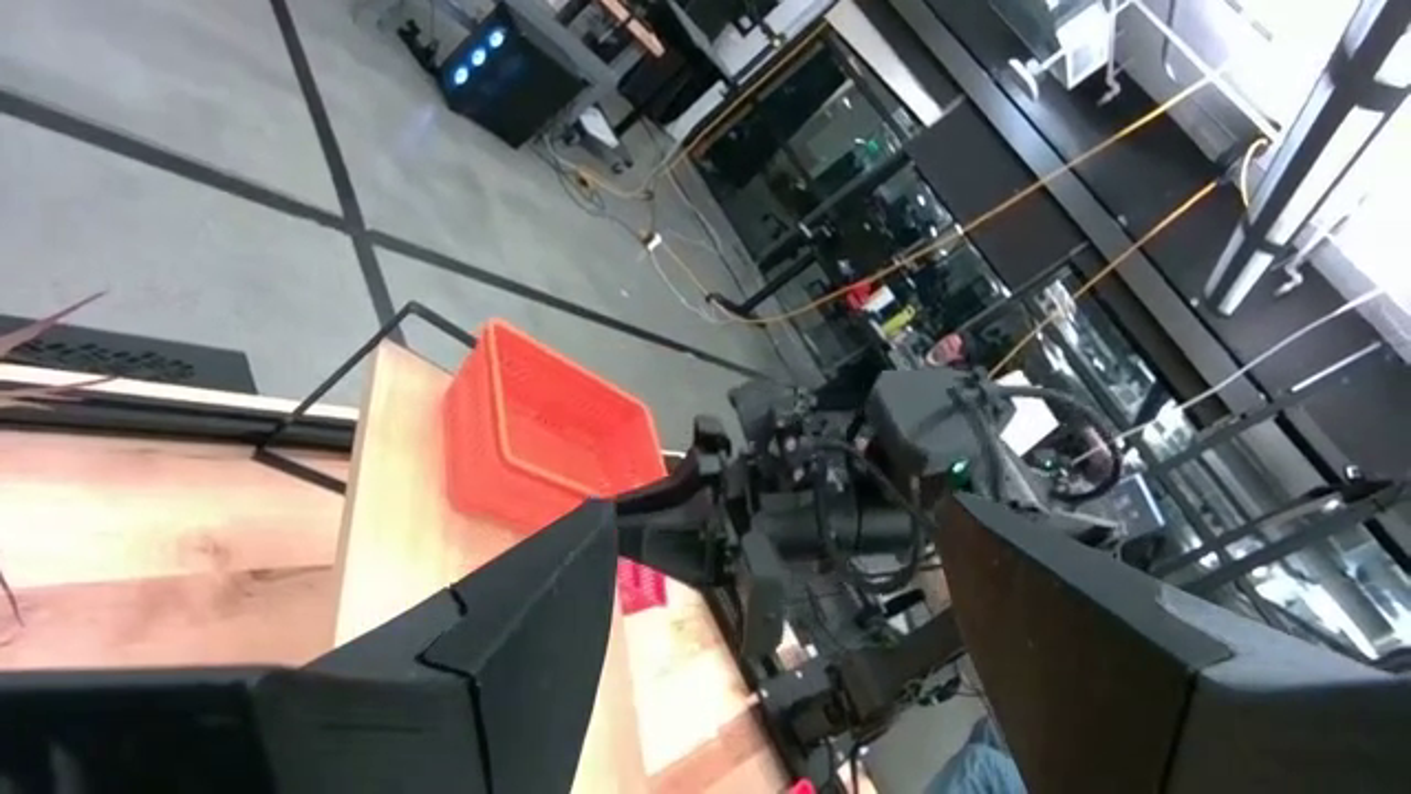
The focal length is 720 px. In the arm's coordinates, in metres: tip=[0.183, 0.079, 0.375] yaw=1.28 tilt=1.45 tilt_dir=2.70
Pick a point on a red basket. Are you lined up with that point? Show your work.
Red basket: pixel (552, 433)
Going straight down, the gripper lands: below the image
Offset right in the image ~ 0.091 m
Offset up in the image ~ 0.359 m
Image right, in the arm's axes = (cos(yaw), sin(yaw)) = (cos(1.28), sin(1.28)) = (0.287, 0.958)
Image up, in the arm's axes = (-sin(yaw), cos(yaw)) = (-0.958, 0.287)
Move = offset right * image right + offset up * image up = 0.091 * (0.287, 0.958) + 0.359 * (-0.958, 0.287) = (-0.318, 0.190) m
Target = tip + move = (0.183, 0.079) + (-0.318, 0.190) = (-0.135, 0.269) m
Length of the move = sqrt((-0.318)**2 + 0.190**2) = 0.370 m
Lined up (within 0.02 m)? 0.370 >= 0.02, so no
